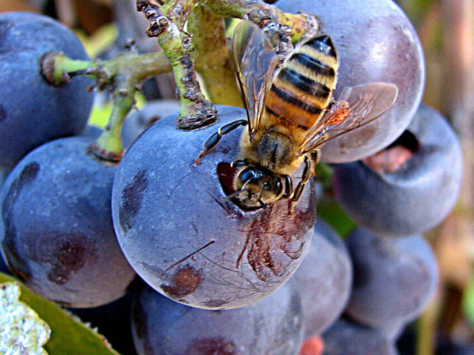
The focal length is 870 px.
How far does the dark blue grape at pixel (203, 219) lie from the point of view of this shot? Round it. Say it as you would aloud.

seven centimetres

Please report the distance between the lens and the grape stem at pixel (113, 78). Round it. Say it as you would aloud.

eight centimetres

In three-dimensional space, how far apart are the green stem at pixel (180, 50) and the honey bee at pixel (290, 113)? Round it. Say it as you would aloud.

one centimetre

